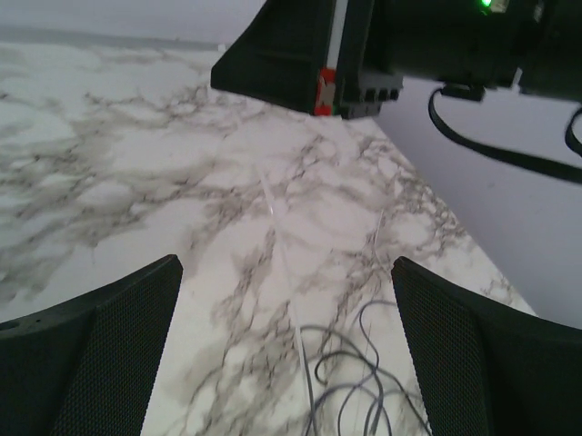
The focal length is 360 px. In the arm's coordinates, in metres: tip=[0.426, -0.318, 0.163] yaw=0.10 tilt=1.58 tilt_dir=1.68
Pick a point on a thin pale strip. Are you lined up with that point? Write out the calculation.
Thin pale strip: at (271, 205)
Going straight down, the gripper lands at: (167, 364)
Offset right in the image ≈ 0.072 m
Offset up in the image ≈ 0.181 m
Image right, in the arm's axes = (cos(yaw), sin(yaw)) = (cos(0.10), sin(0.10)) = (0.995, 0.100)
Image up, in the arm's axes = (-sin(yaw), cos(yaw)) = (-0.100, 0.995)
Move = offset right × image right + offset up × image up = 0.072 × (0.995, 0.100) + 0.181 × (-0.100, 0.995) = (0.054, 0.187) m
Target = tip + move = (0.426, -0.318) + (0.054, 0.187) = (0.480, -0.131) m
Length of the move = √(0.054² + 0.187²) = 0.195 m
Lined up (within 0.02 m)? 0.195 ≥ 0.02, so no
